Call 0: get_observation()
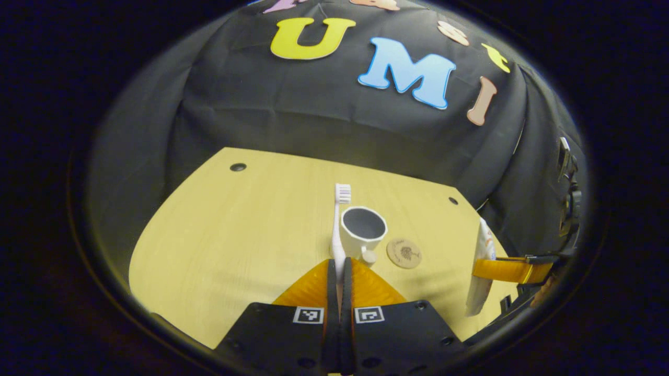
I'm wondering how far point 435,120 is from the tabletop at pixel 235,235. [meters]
approximately 0.797 m

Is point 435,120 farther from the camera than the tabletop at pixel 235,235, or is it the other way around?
point 435,120

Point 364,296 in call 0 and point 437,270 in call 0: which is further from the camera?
point 437,270 in call 0

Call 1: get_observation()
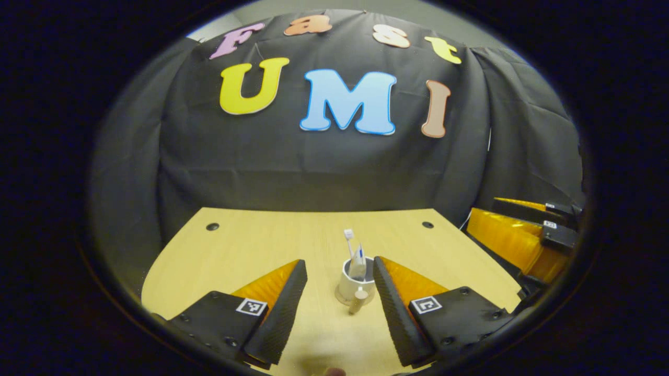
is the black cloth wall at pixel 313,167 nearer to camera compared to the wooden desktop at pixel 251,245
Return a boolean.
false

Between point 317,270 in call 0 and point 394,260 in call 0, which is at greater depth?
point 394,260 in call 0

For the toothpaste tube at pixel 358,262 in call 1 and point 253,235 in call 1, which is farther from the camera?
point 253,235 in call 1

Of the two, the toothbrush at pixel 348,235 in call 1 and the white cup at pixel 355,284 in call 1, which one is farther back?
the toothbrush

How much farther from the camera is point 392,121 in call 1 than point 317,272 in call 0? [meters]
0.488 m

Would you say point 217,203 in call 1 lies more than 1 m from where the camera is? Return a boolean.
false

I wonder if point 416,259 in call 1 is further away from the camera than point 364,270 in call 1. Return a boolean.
true

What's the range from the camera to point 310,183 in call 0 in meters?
approximately 0.521 m

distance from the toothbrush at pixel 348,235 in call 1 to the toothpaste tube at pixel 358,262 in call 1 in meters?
approximately 0.084 m

